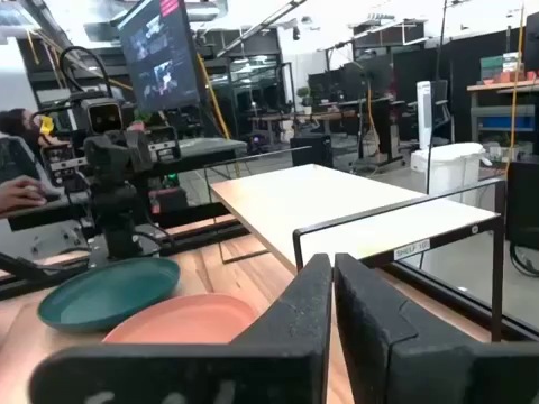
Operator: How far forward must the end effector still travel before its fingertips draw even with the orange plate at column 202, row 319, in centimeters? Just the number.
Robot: 30.6
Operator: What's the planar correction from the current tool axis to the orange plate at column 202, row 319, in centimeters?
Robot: 14.3 left, 26.0 down
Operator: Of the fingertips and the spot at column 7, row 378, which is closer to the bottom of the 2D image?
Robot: the spot at column 7, row 378
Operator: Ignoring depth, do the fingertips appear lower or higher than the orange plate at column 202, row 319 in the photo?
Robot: higher
